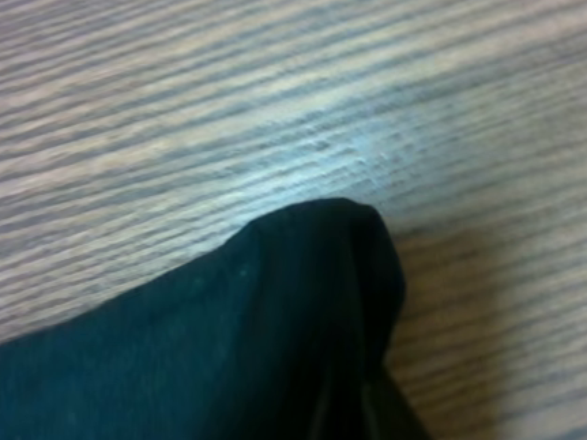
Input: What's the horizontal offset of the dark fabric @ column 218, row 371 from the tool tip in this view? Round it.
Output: 3 centimeters to the left
